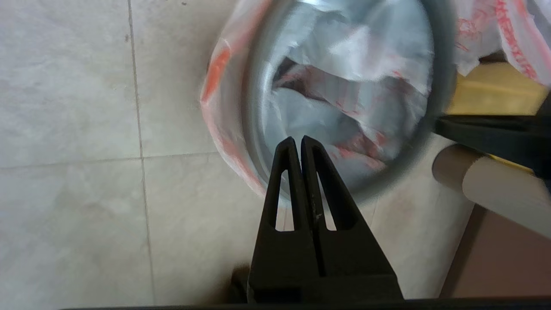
The depth of the spot at (503, 60) is 0.669 meters.
The spot at (489, 97) has a depth from the camera of 0.674 meters.
Comparing the spot at (255, 77) and the spot at (75, 230), the smaller distance from the camera belongs to the spot at (255, 77).
From the viewpoint of this photo, the spot at (291, 108) is 0.384 meters away.
As the crow flies, the spot at (291, 108) to the spot at (503, 60) is 0.623 meters.
Of the spot at (536, 282) and the spot at (512, 95), the more remote from the camera is the spot at (536, 282).
